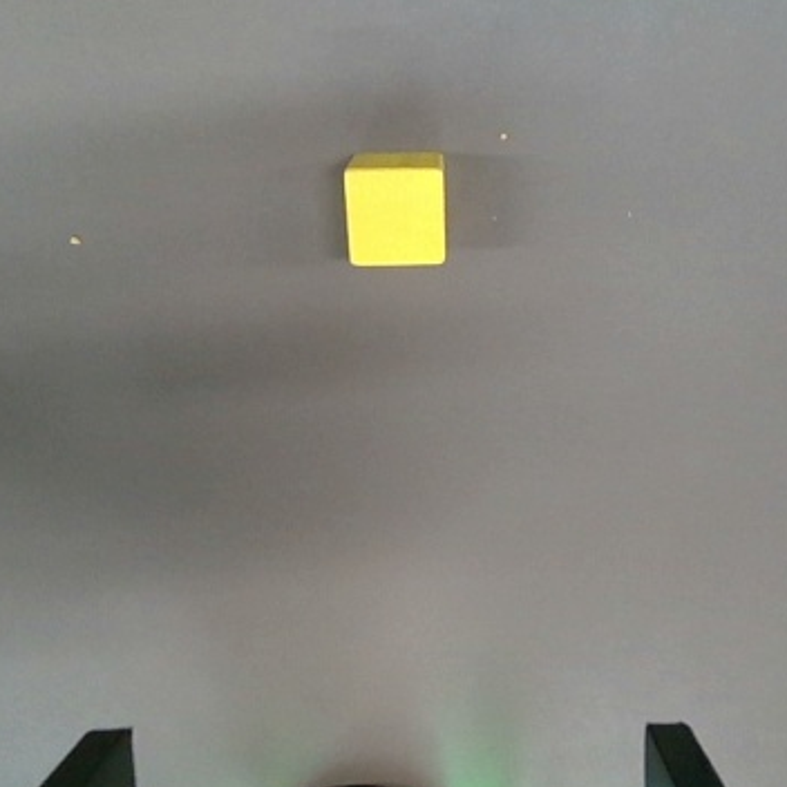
Does the block surpass 0.091 meters in width?
Answer: No.
the depth at the block?
Answer: 0.436 meters.
